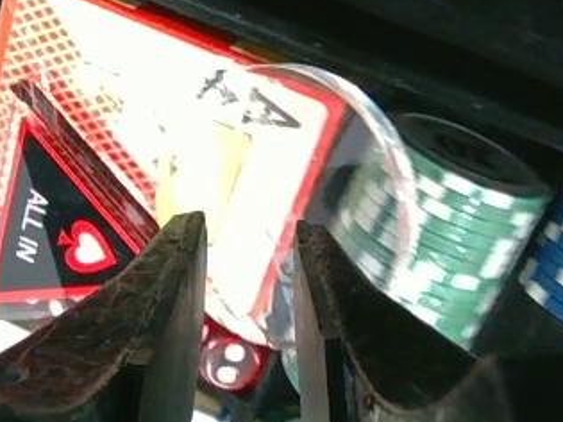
**Question:** What's the distance between pixel <388, 84> and pixel <553, 156> in centimeters?
**Answer:** About 3.8cm

**Question:** What's the length of the vector from pixel <277, 333> to pixel <411, 320> in centimeters?
**Answer:** About 10.7cm

**Question:** please estimate depth for pixel <277, 333>
In centimeters, please.
**Answer:** About 20.1cm

